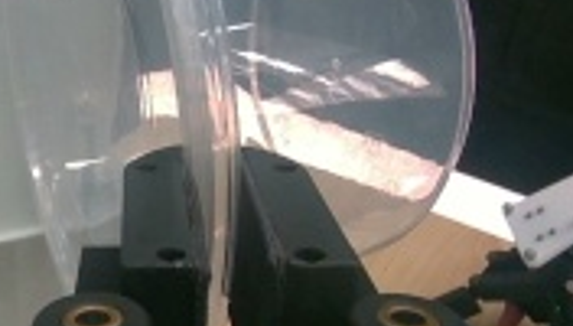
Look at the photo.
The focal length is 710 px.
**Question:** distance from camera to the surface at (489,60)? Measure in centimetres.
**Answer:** 139.7

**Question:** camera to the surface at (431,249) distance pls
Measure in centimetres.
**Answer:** 61.6

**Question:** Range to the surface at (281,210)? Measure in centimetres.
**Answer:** 9.0

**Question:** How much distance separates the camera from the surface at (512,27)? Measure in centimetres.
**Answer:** 135.7

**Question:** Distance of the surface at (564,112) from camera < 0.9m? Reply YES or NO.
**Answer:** NO

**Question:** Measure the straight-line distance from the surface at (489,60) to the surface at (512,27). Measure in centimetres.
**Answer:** 7.0

